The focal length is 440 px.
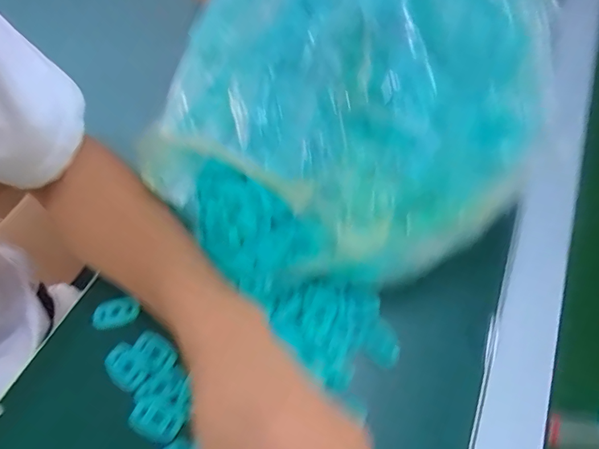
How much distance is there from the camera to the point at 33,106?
29.3 cm

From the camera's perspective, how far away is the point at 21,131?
0.946 ft

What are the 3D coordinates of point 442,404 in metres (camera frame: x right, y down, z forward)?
(0.149, 0.189, 0.460)

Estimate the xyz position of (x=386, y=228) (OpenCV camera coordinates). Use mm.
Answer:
(58, 2, 292)

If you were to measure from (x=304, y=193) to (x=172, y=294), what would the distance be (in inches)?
4.03

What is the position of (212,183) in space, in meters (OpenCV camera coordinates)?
(-0.069, -0.032, 0.349)

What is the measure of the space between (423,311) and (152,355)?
0.842 feet

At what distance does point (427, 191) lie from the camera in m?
0.288

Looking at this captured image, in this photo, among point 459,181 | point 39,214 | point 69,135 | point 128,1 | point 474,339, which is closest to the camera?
point 459,181

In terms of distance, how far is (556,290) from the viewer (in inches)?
14.71

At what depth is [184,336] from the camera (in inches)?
9.58

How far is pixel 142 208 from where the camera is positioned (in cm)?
31.9

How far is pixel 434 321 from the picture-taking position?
431mm

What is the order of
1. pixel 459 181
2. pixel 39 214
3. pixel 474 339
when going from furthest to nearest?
pixel 39 214
pixel 474 339
pixel 459 181

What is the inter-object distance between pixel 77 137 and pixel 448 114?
10.64 inches

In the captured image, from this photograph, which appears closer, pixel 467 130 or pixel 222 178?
pixel 467 130

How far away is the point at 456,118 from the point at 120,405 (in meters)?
0.390

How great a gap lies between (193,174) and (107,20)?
5.238 ft

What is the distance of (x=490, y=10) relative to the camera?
30.7cm

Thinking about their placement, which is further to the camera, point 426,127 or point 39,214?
point 39,214

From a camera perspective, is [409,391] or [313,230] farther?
[409,391]

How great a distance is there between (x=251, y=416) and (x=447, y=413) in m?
0.323

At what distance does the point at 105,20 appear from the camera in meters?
1.629
